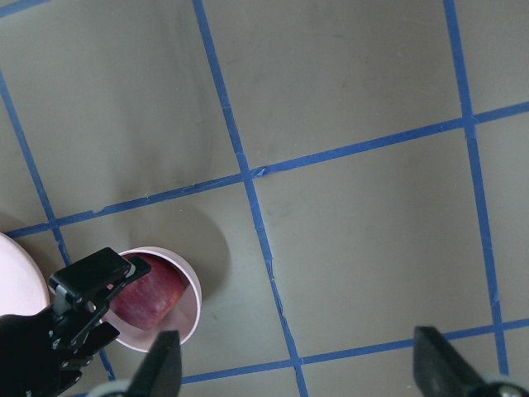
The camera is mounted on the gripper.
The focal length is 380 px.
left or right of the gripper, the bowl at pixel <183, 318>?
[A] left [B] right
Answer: A
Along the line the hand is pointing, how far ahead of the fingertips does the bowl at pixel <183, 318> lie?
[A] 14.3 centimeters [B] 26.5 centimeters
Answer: B
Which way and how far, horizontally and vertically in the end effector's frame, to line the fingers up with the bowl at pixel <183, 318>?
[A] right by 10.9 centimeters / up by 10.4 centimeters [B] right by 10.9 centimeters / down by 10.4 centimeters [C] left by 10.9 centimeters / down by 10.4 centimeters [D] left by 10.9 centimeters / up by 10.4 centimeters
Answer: C
